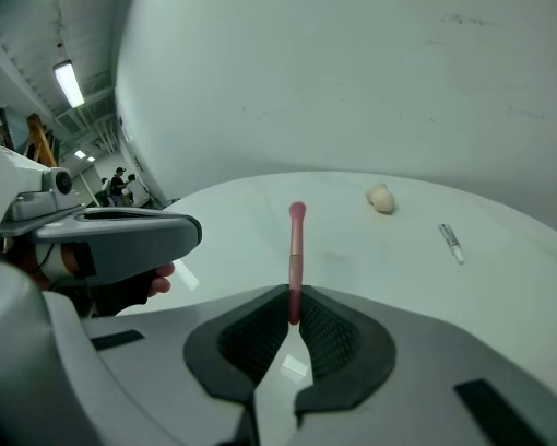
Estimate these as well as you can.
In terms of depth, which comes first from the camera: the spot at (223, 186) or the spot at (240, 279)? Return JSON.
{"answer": "spot at (240, 279)"}
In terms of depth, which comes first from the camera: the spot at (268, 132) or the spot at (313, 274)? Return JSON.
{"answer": "spot at (313, 274)"}
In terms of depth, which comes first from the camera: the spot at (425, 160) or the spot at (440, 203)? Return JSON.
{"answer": "spot at (440, 203)"}
